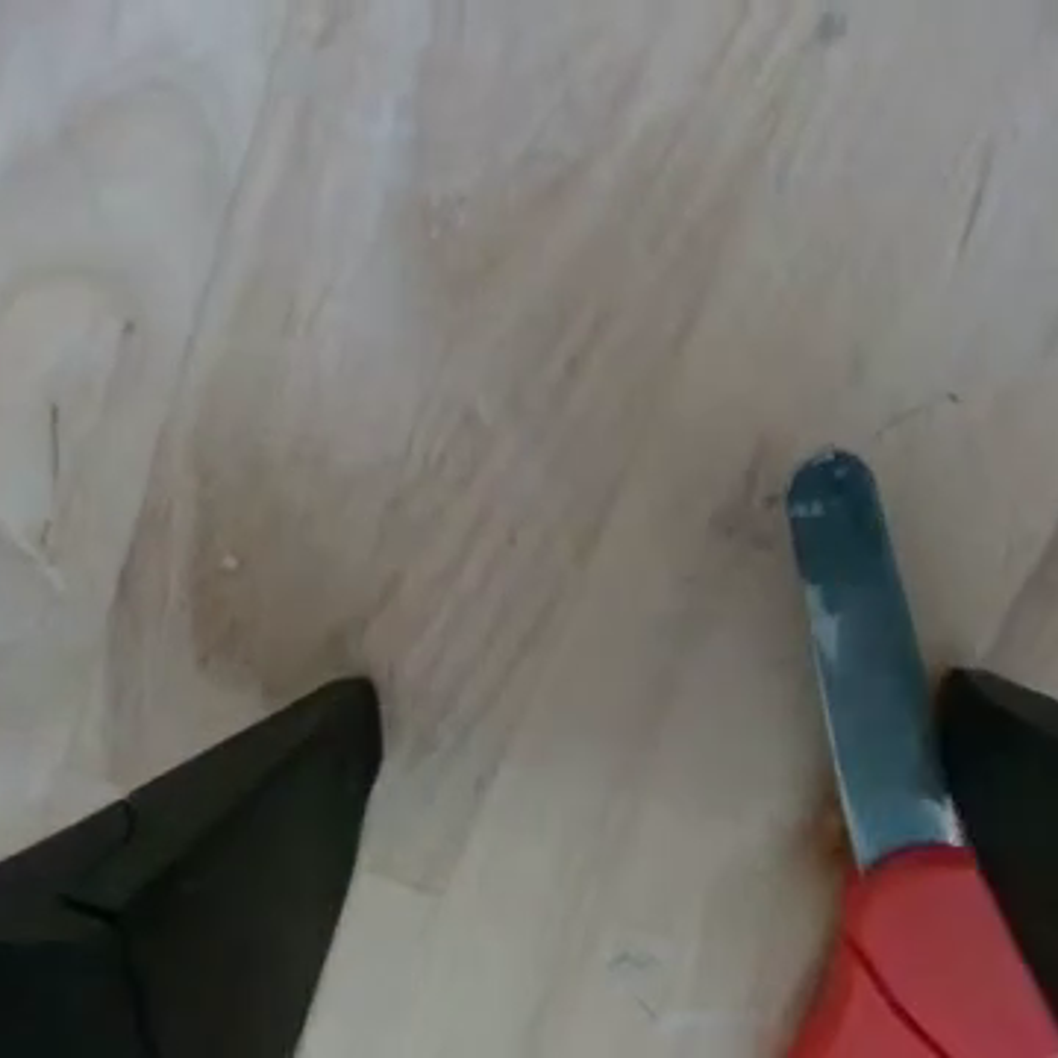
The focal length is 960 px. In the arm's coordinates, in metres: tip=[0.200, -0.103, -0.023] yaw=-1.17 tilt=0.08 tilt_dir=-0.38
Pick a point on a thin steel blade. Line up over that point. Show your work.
Thin steel blade: at (868, 662)
Going straight down, the gripper lands at: (648, 705)
Gap right in the image ≈ 0.020 m
Gap up in the image ≈ 0.011 m
Image right, in the arm's axes = (cos(yaw), sin(yaw)) = (cos(-1.17), sin(-1.17)) = (0.390, -0.921)
Image up, in the arm's axes = (-sin(yaw), cos(yaw)) = (0.921, 0.390)
Move = gap right * image right + gap up * image up = 0.020 * (0.390, -0.921) + 0.011 * (0.921, 0.390) = (0.018, -0.014) m
Target = tip + move = (0.200, -0.103) + (0.018, -0.014) = (0.218, -0.117) m
Length of the move = sqrt(0.018^2 + (-0.014)^2) = 0.023 m
Lined up before the move (within 0.02 m)? 0.023 >= 0.02, so no
